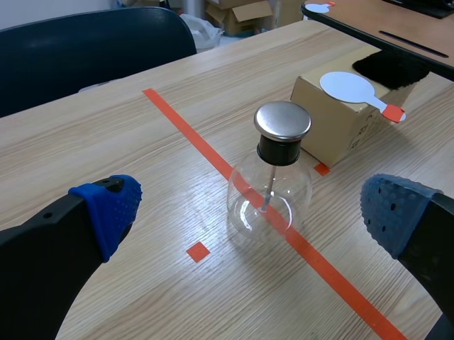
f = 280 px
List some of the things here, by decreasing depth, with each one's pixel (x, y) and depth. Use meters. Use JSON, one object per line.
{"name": "cardboard box", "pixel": [235, 20], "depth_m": 2.039}
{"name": "white plastic bag", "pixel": [206, 36], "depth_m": 1.965}
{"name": "black chair", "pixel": [42, 62], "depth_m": 0.495}
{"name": "black fuzzy object", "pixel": [394, 71], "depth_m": 0.383}
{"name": "cardboard box", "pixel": [338, 128], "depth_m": 0.362}
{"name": "white paper paddle", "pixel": [348, 87], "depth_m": 0.359}
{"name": "clear glass bottle", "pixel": [269, 190], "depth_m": 0.276}

